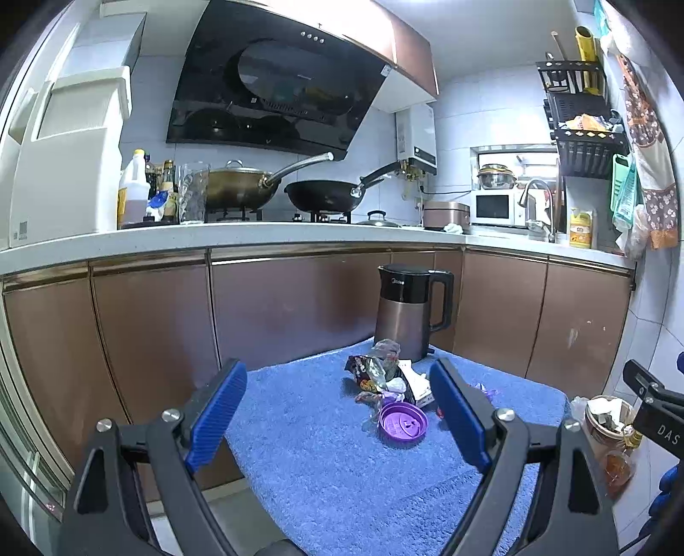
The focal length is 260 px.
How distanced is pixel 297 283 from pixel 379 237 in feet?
1.022

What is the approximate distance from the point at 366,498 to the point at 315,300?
0.498 m

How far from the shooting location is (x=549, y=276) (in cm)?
90.0

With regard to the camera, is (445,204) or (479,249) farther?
(445,204)

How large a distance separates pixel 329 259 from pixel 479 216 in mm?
1440

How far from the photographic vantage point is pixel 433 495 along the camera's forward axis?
252 mm

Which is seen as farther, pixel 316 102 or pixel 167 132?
pixel 316 102

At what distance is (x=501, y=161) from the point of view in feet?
4.995

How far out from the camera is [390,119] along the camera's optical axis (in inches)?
60.52

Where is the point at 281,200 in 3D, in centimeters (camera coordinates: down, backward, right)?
(-41.9, -119.2, -27.0)

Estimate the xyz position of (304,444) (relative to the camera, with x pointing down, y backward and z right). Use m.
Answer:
(0.252, -0.367, -0.055)

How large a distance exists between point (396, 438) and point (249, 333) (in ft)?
1.279

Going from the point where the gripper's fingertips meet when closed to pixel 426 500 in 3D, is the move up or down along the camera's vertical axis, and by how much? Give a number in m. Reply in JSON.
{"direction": "down", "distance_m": 0.244}

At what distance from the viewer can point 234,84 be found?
0.680m

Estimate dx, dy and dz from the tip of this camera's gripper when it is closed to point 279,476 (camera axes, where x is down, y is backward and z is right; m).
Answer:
(0.232, -0.165, -0.083)

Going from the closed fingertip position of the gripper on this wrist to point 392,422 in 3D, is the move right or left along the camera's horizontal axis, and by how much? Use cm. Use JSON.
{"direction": "right", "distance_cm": 9.4}

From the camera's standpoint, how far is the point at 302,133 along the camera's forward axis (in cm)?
108.0

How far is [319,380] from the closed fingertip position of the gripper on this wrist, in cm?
47.5

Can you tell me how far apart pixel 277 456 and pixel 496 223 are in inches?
70.74

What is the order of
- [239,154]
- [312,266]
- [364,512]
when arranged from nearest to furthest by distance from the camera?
[364,512]
[312,266]
[239,154]

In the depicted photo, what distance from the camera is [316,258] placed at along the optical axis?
0.666m

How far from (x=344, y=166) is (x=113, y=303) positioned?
52.63 inches

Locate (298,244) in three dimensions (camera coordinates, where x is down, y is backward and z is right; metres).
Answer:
(-0.105, -0.624, -0.096)

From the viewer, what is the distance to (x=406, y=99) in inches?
50.67

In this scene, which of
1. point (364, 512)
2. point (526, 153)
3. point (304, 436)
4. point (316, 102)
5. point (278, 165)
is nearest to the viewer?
point (364, 512)

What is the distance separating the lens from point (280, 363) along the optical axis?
2.104ft
